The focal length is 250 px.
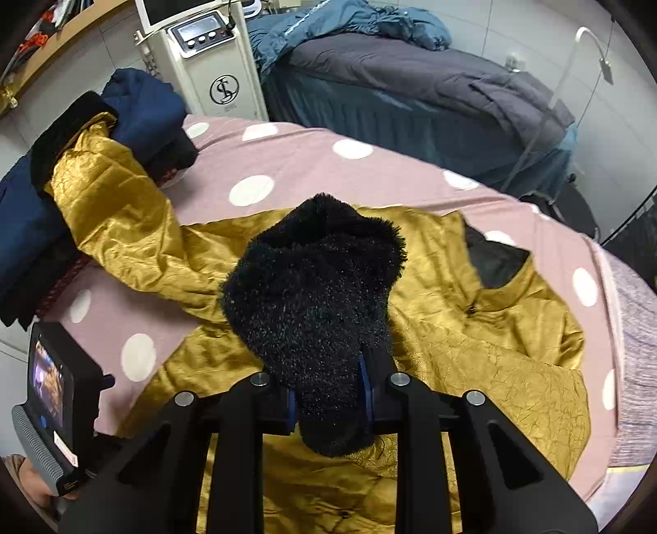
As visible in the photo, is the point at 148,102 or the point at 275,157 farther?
the point at 275,157

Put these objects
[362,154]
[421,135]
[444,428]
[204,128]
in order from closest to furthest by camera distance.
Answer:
[444,428], [362,154], [204,128], [421,135]

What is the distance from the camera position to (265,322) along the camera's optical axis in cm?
8.1

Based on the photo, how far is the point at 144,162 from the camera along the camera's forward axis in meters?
0.31

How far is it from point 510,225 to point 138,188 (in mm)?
536

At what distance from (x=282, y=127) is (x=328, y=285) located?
48.6 centimetres

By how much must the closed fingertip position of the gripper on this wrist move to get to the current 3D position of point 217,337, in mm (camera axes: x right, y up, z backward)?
(-128, -42, -137)

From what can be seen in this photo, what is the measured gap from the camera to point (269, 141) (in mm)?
440

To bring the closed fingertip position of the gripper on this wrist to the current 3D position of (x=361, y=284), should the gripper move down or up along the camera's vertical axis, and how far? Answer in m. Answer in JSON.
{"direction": "up", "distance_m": 0.031}

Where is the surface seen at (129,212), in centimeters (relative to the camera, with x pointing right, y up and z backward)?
(-27.0, 7.7, -26.3)

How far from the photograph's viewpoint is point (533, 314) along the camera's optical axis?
0.23 m

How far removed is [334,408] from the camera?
0.270 feet

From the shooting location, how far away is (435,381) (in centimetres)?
21.3

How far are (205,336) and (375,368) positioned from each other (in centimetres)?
24.8

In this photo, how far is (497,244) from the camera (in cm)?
27.9

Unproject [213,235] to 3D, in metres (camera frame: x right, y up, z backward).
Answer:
(-0.162, 0.048, -0.333)

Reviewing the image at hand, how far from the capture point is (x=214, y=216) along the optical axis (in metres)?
0.37

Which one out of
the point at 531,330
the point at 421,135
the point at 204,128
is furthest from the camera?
the point at 421,135

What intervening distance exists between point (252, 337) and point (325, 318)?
0.03 m

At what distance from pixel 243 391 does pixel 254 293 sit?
0.108 ft

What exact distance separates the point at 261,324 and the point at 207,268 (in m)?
0.26

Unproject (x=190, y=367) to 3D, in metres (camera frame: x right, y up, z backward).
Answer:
(-0.158, -0.114, -0.247)

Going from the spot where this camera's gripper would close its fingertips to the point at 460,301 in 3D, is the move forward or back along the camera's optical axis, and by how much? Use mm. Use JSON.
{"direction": "forward", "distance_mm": 121}

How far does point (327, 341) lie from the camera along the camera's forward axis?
0.270 ft

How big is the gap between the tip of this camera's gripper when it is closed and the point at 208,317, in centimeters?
19.5

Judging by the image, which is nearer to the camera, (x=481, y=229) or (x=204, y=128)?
(x=481, y=229)

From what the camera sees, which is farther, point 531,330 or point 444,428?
point 531,330
